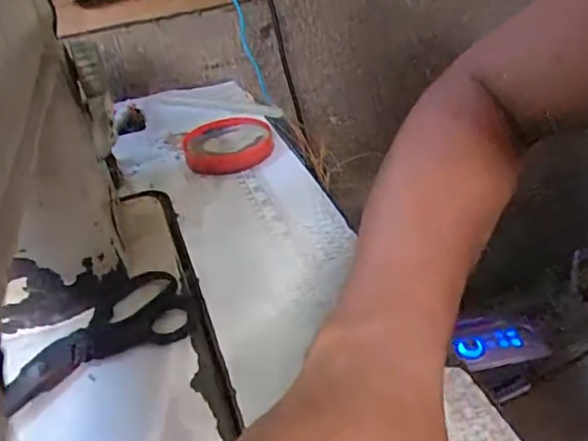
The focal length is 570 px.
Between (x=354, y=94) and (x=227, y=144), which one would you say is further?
(x=354, y=94)

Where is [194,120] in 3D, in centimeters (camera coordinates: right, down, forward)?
(-11.2, -11.3, 63.9)

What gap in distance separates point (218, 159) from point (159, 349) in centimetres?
22.2

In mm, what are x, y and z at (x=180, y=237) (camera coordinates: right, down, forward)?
(-90, 14, 451)

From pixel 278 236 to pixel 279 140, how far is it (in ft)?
0.527

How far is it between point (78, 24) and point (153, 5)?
10.6cm

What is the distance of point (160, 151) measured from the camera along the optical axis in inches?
22.38

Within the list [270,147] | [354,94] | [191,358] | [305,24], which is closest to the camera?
[191,358]

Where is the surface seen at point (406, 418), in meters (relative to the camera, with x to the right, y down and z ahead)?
(0.041, 0.072, 0.211)

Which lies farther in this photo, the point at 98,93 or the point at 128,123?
the point at 128,123

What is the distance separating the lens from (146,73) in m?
0.842

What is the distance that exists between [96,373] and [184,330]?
5.6cm

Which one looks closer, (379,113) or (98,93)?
(98,93)

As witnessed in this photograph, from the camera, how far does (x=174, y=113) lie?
0.657 m

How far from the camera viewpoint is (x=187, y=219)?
0.464 metres

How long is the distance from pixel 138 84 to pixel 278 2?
0.242m

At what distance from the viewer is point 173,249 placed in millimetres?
432

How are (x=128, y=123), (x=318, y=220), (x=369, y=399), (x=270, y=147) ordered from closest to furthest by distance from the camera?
(x=369, y=399) < (x=318, y=220) < (x=270, y=147) < (x=128, y=123)

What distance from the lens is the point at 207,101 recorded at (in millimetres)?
662

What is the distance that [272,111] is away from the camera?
24.39 inches

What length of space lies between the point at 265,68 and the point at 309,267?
20.67 inches

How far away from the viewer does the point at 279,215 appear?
44.5 centimetres

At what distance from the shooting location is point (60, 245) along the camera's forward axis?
1.129 feet
